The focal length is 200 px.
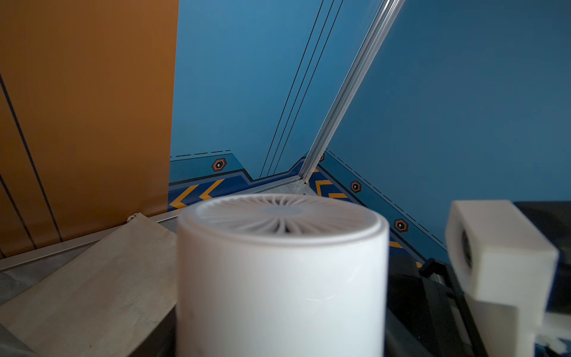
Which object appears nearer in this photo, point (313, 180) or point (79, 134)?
point (79, 134)

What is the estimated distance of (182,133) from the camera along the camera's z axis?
44.9cm

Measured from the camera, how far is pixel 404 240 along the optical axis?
0.706 metres

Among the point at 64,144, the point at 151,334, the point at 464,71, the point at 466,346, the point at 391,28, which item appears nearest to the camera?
the point at 151,334

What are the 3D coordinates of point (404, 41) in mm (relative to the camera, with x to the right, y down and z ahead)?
(384, -386, 613)

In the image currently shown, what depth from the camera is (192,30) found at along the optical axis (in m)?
0.345

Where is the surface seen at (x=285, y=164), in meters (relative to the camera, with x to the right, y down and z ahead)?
(0.024, -0.042, 0.821)

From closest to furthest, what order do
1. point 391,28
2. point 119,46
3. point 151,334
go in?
point 151,334 < point 119,46 < point 391,28

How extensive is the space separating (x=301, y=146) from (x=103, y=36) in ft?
2.100

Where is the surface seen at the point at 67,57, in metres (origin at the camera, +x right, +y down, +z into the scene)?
(-0.288, -0.151, 0.272)

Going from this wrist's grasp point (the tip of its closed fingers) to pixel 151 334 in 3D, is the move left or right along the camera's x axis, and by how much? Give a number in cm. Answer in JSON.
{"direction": "left", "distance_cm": 4.7}

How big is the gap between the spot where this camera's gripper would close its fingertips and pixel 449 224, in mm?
93

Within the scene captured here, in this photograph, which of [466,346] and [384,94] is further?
[384,94]

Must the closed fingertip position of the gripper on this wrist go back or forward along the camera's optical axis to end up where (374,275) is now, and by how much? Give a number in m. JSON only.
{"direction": "back", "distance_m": 0.037}

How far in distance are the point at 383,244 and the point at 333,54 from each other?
2.192ft

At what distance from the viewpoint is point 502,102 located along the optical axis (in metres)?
0.491

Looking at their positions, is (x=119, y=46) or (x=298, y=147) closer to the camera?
(x=119, y=46)

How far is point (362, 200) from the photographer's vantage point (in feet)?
2.596

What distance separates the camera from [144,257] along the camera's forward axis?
428mm

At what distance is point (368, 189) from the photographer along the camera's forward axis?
0.770 m

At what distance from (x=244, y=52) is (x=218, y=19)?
0.259ft

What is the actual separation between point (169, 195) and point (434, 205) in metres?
0.786

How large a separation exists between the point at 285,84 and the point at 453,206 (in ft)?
1.735

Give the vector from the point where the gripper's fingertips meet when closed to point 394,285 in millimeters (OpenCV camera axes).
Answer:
(83, 24, 49)

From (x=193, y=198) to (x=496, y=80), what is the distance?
0.848 metres

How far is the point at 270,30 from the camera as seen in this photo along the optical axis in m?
0.436

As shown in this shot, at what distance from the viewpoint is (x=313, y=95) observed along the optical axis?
0.669 metres
